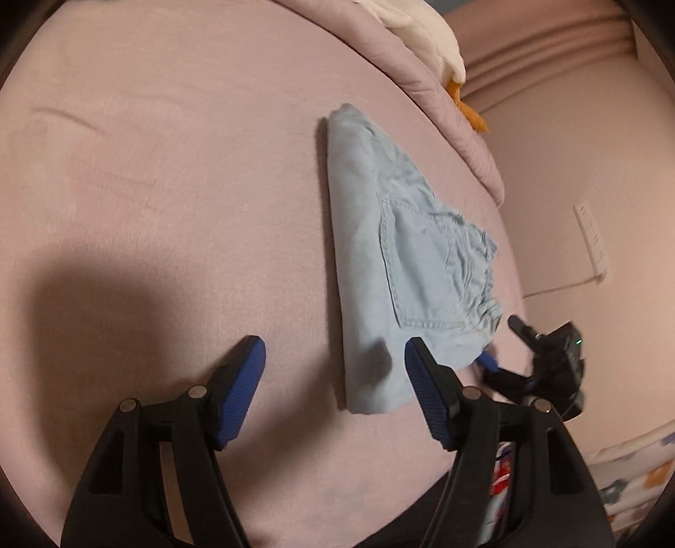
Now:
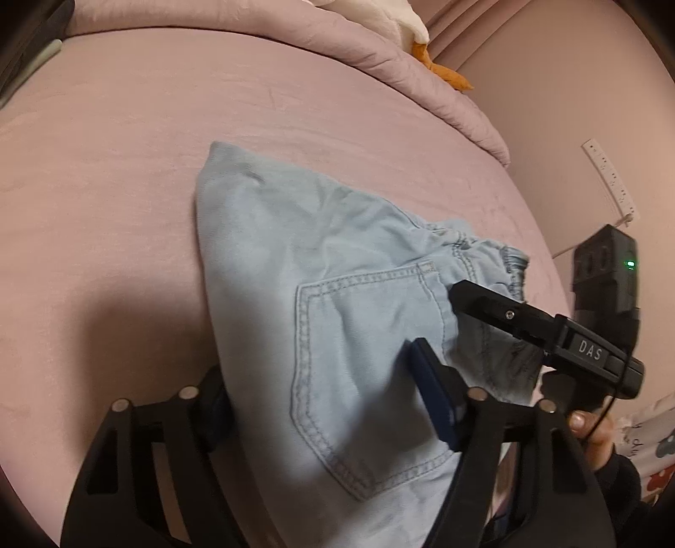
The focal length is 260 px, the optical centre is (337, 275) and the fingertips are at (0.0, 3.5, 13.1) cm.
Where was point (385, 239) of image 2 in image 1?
[419, 196]
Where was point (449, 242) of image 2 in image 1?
[452, 213]
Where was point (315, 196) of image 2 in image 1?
[394, 153]
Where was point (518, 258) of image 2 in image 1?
[491, 242]
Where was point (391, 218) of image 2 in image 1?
[423, 186]
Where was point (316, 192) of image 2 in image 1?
[395, 151]
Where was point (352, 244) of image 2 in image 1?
[402, 188]
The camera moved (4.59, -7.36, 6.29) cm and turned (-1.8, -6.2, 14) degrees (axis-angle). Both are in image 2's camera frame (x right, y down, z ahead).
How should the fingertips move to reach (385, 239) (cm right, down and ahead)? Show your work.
Same point in image 1: (419, 196)
Lens distortion: too large to triangulate
Estimated depth ≈ 13.8 cm
Right of the camera = (x - centre x) · depth / focal length = (385 - 337) · 13.8 / 260 = 2.5 cm
Down from the camera = (y - centre y) · depth / focal length = (239 - 275) · 13.8 / 260 = -1.9 cm
Offset = (right, down, depth) - fingertips = (2.5, -1.9, 13.8) - (0.0, 3.5, 13.1) = (2.5, -5.4, 0.7) cm
Would closing now pinch that exact spot? no
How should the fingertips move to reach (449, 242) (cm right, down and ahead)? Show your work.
Same point in image 1: (452, 213)
Lens distortion: too large to triangulate
Estimated depth ≈ 15.6 cm
Right of the camera ≈ 7.2 cm
Down from the camera ≈ -2.2 cm
Offset = (right, down, depth) - fingertips = (7.2, -2.2, 15.6) - (0.0, 3.5, 13.1) = (7.2, -5.7, 2.5) cm
Would closing now pinch that exact spot? no
